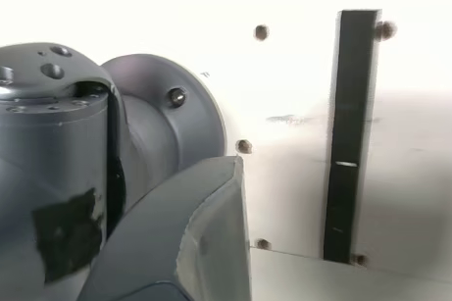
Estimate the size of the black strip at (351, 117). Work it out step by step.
Real span ≈ 14.8 cm
Edges: (341, 262), (359, 10)
Span in the image = √((359 − 341)² + (262 − 10)²) = 253 px
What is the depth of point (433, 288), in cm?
23.7
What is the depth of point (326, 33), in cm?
19.8
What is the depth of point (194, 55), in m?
0.226
